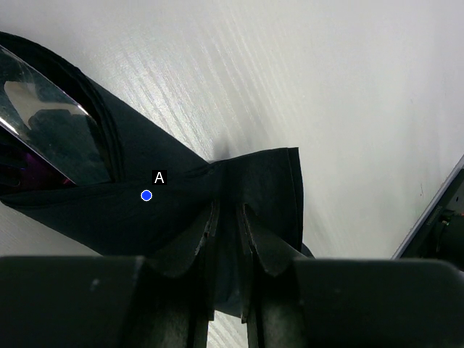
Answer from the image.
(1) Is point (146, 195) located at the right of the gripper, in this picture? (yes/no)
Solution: no
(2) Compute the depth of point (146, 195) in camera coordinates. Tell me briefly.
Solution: Roughly 123 mm from the viewpoint.
